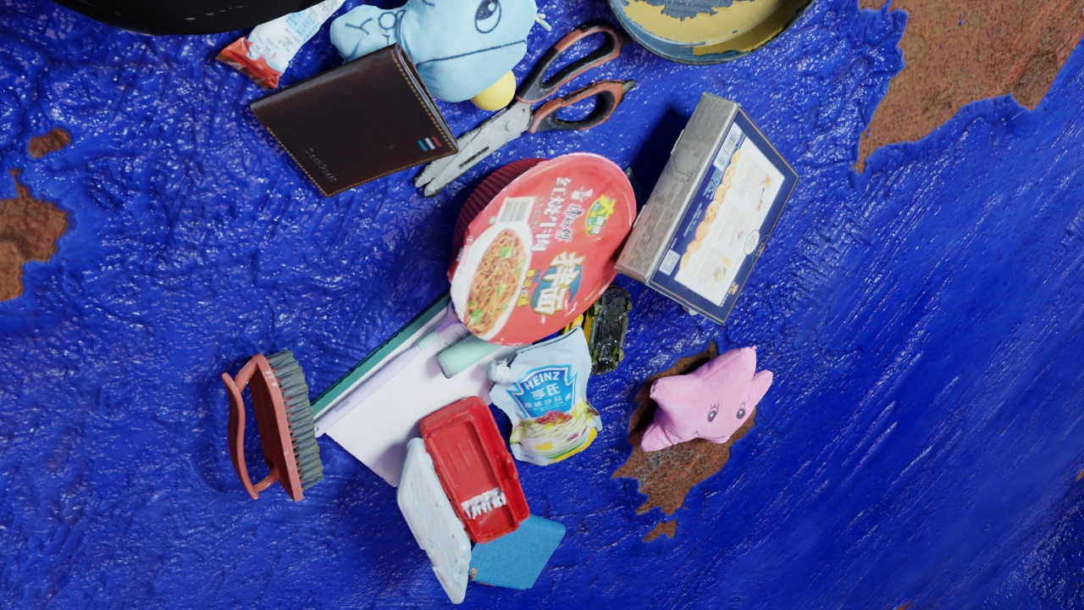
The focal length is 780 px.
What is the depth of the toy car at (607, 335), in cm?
83.5
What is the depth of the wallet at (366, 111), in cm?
57.4
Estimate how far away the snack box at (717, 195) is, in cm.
76.6
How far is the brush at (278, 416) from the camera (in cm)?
68.0
